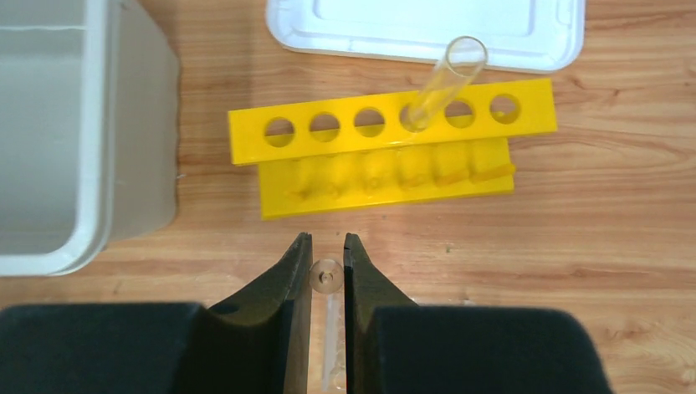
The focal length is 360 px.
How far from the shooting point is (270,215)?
328 mm

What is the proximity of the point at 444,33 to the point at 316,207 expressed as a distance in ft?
0.681

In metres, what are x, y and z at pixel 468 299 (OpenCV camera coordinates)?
(0.111, 0.095, 0.331)

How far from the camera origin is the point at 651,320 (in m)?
0.330

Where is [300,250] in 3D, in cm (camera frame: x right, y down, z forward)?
(-1.6, 1.8, 12.1)

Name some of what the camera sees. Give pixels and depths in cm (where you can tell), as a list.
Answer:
- yellow rack (391, 141): 25.1 cm
- white lid (411, 23): 34.6 cm
- thin clear tube (326, 278)

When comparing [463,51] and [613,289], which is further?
[613,289]

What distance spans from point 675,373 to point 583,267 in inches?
4.83

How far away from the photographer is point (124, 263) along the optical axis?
0.335 m

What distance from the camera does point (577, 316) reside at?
0.331 m

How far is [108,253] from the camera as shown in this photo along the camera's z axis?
0.336 meters

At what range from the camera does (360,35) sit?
1.127ft

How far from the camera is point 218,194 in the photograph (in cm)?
33.9

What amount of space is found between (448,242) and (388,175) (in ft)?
0.278

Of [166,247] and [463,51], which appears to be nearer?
[463,51]

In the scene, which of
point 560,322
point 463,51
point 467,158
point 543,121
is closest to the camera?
point 560,322

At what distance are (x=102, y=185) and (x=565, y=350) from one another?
228 millimetres

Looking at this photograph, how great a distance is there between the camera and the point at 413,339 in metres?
0.032
